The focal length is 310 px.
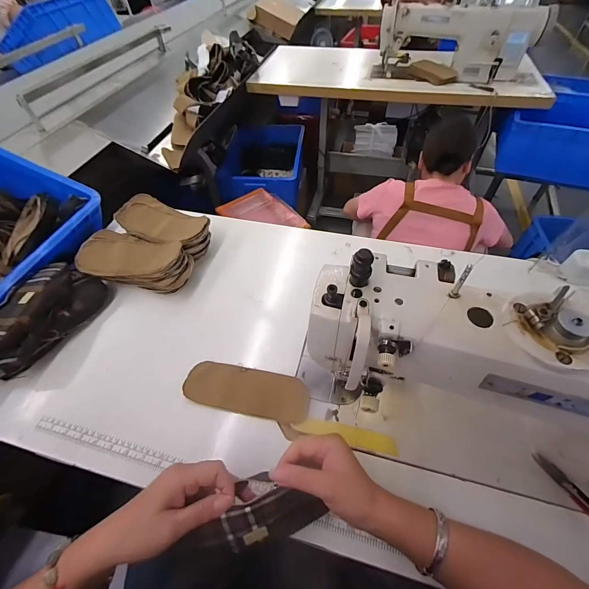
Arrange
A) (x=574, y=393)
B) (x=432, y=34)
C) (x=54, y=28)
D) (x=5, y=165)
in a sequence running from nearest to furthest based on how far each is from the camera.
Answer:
1. (x=574, y=393)
2. (x=5, y=165)
3. (x=432, y=34)
4. (x=54, y=28)

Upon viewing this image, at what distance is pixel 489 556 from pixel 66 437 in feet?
1.721

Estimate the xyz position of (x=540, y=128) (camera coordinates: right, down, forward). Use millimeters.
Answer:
(842, -569, 1052)

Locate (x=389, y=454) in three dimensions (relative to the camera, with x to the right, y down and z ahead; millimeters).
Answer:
(126, 213, 409)

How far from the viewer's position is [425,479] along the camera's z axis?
0.403 metres

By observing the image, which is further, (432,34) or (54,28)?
(54,28)

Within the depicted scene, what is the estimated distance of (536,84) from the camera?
112.9cm

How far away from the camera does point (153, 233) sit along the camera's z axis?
63.0cm

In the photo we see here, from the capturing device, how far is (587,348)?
25.0 centimetres

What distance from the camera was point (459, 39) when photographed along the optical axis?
1.104 meters

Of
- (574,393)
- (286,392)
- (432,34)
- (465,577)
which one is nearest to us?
(574,393)

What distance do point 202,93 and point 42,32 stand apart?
0.791 metres

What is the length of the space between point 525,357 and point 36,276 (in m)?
0.693

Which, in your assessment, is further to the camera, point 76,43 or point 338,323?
point 76,43

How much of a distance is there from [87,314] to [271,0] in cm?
217.5

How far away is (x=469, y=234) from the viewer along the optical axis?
0.942 metres

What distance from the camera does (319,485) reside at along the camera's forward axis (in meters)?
0.316

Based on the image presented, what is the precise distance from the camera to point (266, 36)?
1.760m

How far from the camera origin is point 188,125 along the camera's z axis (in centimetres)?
108.4

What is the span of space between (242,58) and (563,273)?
4.371ft

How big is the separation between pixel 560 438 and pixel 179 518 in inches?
16.83

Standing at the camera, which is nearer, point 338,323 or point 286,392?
point 338,323

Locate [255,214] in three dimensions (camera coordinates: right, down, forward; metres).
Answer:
(-0.154, -0.314, 1.204)
